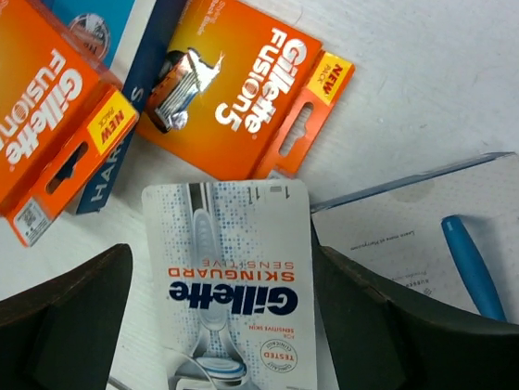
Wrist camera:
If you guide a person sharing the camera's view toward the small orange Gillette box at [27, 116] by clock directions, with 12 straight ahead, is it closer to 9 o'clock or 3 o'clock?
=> 9 o'clock
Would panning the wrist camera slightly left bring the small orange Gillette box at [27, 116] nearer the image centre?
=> yes
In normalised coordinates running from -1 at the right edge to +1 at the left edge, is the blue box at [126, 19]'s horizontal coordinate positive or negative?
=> positive
